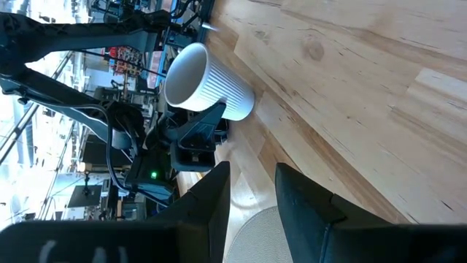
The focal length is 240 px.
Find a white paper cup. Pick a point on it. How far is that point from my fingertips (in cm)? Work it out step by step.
Where the fingertips would meet: pixel (257, 175), depth ≈ 11.0 cm
White paper cup: pixel (197, 71), depth ≈ 31.8 cm
Forward = object depth - fingertip depth = 31.8 - 11.0 = 20.8 cm
Right of the fingertips ≈ -6.1 cm
Down from the fingertips ≈ -10.2 cm
Distance = √(forward² + right² + down²) = √(20.8² + (-6.1)² + (-10.2)²) = 24.0 cm
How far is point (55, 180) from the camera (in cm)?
372.0
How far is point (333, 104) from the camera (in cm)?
23.0
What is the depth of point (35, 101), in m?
0.37
